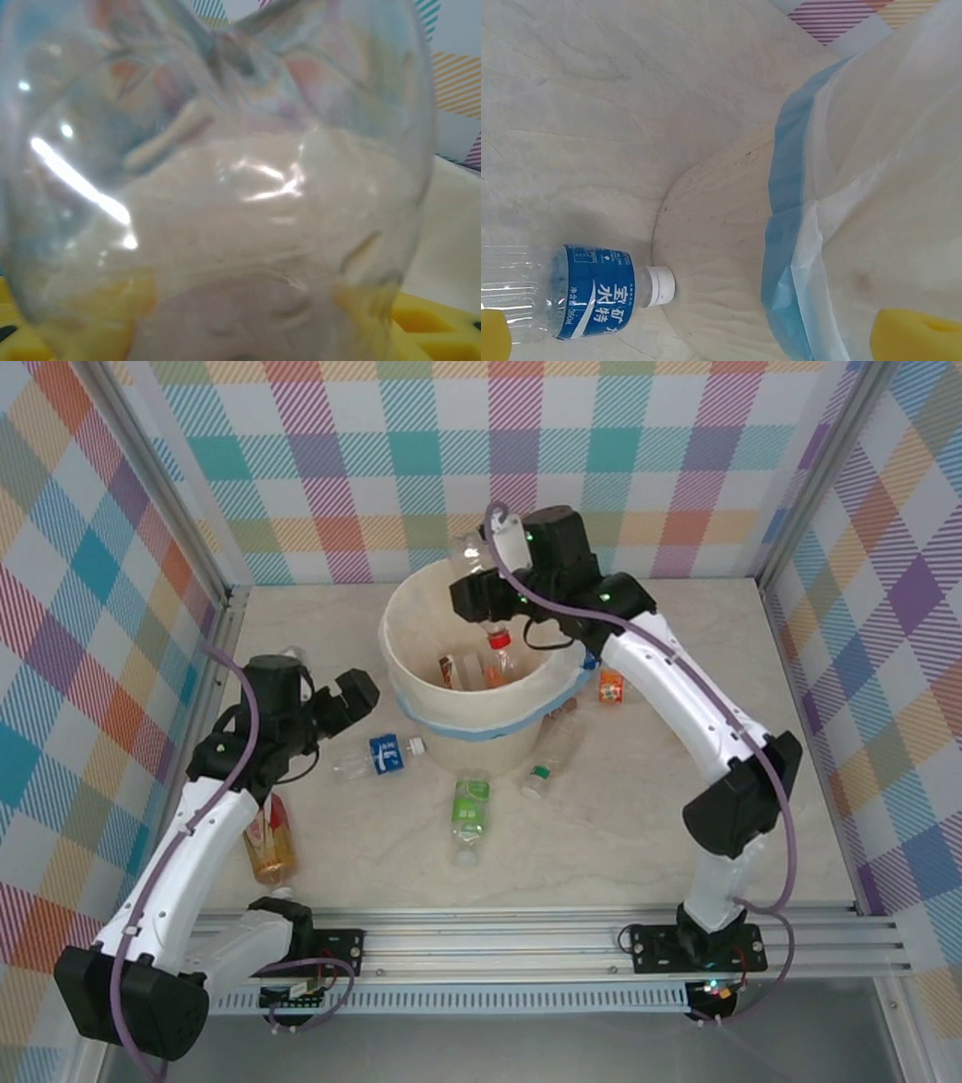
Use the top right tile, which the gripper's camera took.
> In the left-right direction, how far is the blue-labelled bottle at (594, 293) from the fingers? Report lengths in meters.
Left by 0.061 m
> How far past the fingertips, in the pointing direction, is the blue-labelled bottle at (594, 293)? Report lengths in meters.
0.115 m
